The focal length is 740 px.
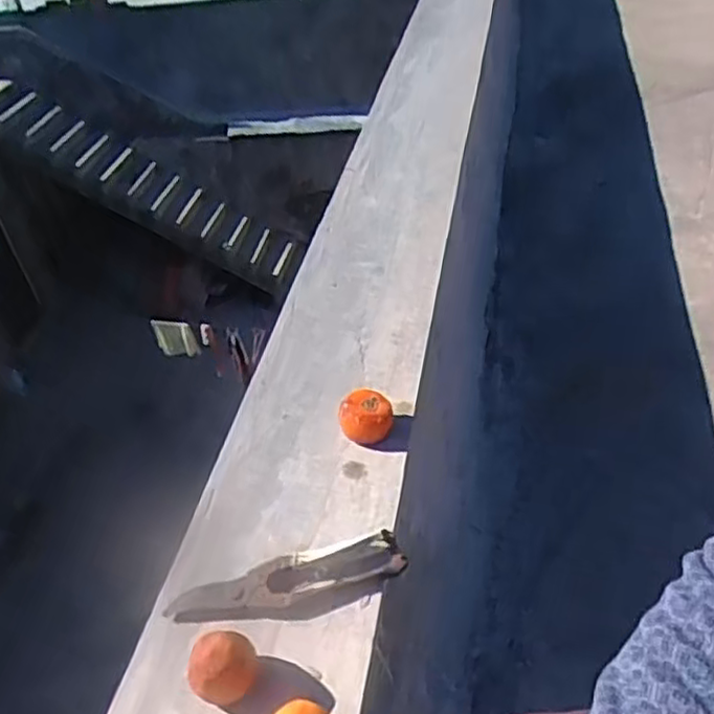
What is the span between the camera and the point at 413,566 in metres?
0.754

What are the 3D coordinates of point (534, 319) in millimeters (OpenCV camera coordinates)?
(330, -69, 1373)

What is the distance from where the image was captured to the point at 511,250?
1531 millimetres

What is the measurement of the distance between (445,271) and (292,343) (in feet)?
0.951

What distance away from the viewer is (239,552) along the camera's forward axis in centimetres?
65.1

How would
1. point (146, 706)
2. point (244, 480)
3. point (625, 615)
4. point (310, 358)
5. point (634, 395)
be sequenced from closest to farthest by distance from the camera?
1. point (146, 706)
2. point (244, 480)
3. point (310, 358)
4. point (625, 615)
5. point (634, 395)

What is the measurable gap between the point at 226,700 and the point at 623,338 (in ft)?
3.358

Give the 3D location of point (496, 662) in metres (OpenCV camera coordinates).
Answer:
(0.165, 0.361, 0.875)

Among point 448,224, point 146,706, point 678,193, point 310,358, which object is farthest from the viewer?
point 678,193

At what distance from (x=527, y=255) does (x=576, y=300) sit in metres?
0.167

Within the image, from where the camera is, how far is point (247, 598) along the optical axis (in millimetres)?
608

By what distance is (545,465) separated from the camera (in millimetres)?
1069

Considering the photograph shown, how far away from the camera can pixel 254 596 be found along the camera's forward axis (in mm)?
608

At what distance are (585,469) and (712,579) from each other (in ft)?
2.399

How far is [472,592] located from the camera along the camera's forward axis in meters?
0.924

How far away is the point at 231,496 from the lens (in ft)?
2.286

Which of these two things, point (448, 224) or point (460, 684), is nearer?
point (460, 684)

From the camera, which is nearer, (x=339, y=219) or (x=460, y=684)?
(x=460, y=684)

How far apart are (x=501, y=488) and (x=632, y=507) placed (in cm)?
18.5

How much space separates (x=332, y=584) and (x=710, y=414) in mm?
801

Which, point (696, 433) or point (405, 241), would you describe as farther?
point (696, 433)

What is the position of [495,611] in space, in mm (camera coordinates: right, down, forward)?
(172, 316, 915)

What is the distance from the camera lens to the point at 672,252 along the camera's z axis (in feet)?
4.966
